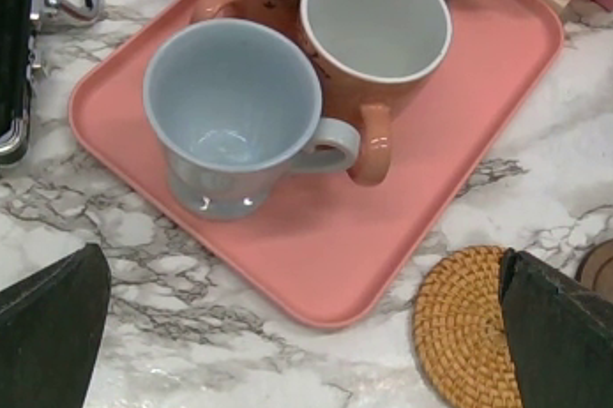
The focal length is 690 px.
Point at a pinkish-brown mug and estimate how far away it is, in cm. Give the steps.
Pixel: (375, 23)
Opposite edges: (298, 32), (416, 92)
Span in pixels = sqrt((416 - 298)^2 + (92 - 32)^2) = 132 px
Real span: about 6.8 cm
Depth = focal length * real span / span in pixels = 690 * 6.8 / 132 = 35.5 cm
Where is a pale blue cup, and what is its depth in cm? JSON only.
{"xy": [230, 92], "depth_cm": 38.3}
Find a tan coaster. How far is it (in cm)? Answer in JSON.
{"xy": [458, 318], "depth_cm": 41.0}
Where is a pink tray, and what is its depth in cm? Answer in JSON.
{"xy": [329, 242], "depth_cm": 41.6}
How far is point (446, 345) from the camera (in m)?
0.402
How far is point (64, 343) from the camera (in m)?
0.125
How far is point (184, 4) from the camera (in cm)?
45.7
